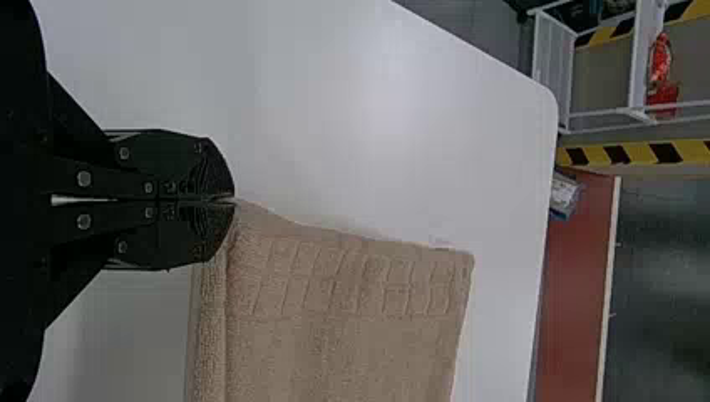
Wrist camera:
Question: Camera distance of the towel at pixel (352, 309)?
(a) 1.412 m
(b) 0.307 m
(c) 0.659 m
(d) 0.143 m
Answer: b

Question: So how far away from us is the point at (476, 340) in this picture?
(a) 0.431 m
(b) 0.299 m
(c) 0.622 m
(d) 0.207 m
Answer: a

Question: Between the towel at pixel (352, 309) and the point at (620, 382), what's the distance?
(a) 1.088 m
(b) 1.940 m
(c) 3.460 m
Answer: c

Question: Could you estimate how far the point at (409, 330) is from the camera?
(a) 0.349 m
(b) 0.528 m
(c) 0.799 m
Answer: a

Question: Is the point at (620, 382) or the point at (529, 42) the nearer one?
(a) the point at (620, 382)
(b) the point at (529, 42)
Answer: b

